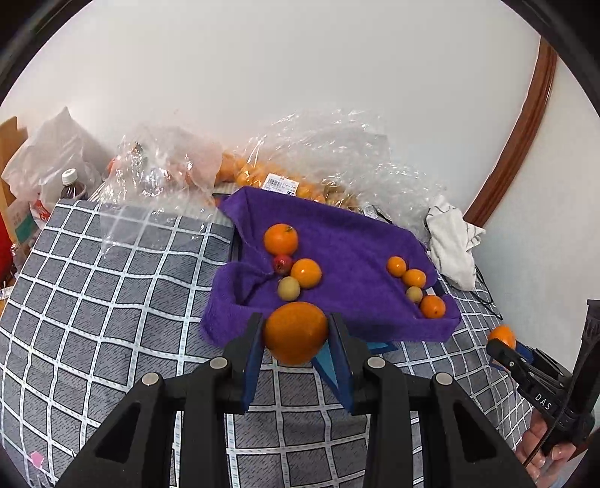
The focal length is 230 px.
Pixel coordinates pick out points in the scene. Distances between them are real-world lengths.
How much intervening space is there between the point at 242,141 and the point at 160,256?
28.0 centimetres

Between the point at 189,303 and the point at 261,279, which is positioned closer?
the point at 189,303

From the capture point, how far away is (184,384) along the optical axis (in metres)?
0.068

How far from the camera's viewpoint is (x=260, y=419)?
0.154 meters

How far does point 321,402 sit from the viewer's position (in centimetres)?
18.2

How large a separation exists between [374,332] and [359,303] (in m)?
0.053

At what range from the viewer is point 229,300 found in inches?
7.43

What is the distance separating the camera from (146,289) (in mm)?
195

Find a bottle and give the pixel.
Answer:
(69, 186)

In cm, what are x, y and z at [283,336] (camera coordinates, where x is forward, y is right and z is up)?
(10.5, -0.6, -3.6)

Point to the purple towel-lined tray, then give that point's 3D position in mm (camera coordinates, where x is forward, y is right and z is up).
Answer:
[349, 240], at (372, 87, 32)

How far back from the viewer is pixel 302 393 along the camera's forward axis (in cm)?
18.4

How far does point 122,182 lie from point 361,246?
1.236 ft

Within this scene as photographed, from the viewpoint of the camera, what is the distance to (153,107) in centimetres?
32.0

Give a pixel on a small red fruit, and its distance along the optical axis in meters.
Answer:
(282,264), 0.261 meters

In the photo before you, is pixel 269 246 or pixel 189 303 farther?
pixel 269 246

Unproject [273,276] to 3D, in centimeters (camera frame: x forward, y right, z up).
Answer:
(26.1, -2.6, -1.8)

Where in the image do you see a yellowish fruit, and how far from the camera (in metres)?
[289,288], 0.238 metres

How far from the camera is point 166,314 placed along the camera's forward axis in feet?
0.623

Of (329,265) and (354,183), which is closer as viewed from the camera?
(329,265)

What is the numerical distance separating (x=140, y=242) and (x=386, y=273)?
343 millimetres
